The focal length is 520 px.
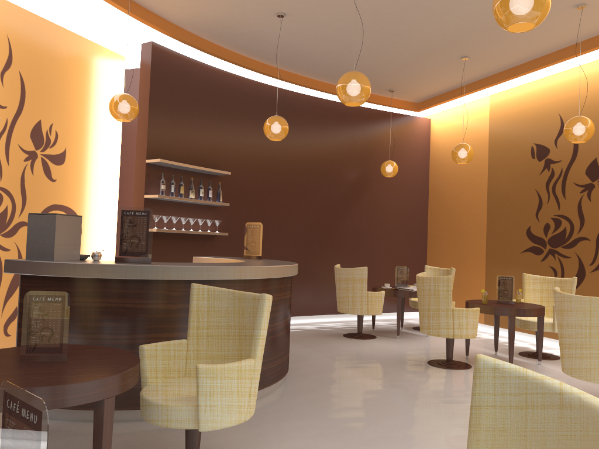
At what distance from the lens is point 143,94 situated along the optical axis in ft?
21.8

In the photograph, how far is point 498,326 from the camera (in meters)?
6.48

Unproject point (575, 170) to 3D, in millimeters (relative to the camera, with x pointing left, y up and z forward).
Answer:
(-3762, 738, 7075)

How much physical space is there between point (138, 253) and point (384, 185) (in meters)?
6.35

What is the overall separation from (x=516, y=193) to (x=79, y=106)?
20.9 ft

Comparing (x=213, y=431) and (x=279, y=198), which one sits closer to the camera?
(x=213, y=431)

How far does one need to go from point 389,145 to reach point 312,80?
203cm

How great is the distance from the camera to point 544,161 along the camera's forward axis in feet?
24.7

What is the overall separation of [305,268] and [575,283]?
3995mm

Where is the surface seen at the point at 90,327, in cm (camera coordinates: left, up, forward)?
(145, -71, 359)

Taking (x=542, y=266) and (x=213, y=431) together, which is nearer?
(x=213, y=431)

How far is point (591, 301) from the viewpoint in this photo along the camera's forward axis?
3.80 metres

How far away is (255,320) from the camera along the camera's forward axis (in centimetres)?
275

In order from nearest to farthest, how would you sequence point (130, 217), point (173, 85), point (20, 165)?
point (130, 217), point (20, 165), point (173, 85)

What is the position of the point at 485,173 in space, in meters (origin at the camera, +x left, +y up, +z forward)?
(-3.08, 0.85, 8.61)

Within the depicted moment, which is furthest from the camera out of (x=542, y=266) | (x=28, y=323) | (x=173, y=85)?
(x=542, y=266)

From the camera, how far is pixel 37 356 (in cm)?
247

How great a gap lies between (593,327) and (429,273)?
490cm

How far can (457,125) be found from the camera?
9.30 metres

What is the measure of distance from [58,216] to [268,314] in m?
1.90

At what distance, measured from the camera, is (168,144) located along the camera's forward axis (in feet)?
22.5

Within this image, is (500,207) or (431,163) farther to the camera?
(431,163)

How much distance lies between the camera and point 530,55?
23.3ft
